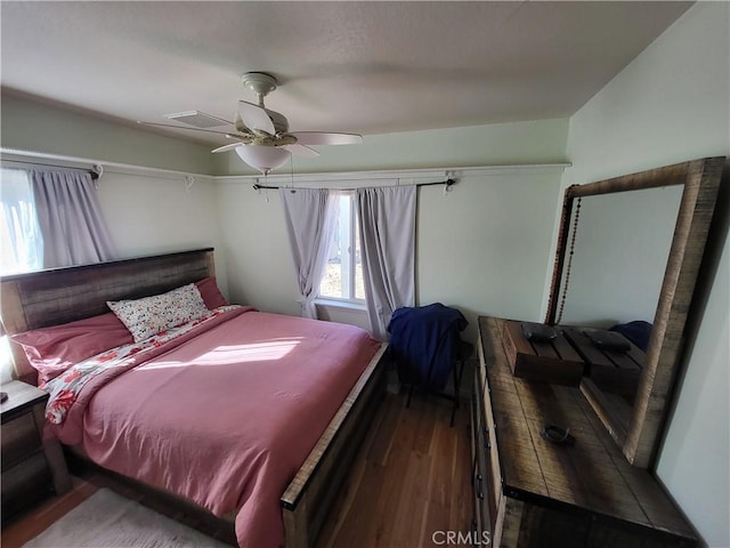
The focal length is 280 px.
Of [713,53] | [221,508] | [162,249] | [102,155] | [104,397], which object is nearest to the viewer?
[713,53]

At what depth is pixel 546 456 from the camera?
3.04 ft

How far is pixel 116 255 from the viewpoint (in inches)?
94.4

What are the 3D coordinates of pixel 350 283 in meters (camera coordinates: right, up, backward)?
(-0.15, -0.10, -3.00)

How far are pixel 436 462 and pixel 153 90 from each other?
294cm

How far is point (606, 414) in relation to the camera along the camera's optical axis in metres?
1.03

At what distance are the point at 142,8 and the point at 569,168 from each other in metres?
2.47

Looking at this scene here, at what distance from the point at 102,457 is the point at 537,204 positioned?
3.25 meters

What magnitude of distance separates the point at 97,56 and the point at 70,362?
1.79m

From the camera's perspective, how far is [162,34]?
110cm

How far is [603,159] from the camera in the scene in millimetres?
1490

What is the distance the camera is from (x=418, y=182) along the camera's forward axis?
246 cm

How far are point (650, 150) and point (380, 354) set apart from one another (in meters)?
1.99

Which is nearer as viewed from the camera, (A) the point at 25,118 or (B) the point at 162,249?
(A) the point at 25,118

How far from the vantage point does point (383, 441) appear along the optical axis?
2115 millimetres

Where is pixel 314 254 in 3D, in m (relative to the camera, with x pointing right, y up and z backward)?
(-0.53, 0.21, -2.94)

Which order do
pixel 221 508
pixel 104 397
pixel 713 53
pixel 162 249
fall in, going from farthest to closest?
1. pixel 162 249
2. pixel 104 397
3. pixel 221 508
4. pixel 713 53

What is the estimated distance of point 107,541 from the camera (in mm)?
1446

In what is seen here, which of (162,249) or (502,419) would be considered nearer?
(502,419)

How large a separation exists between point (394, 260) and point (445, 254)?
469 millimetres

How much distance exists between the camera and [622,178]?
44.8 inches

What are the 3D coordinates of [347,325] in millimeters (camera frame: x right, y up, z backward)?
(-157, -461, -2498)

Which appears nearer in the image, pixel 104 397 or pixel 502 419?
pixel 502 419
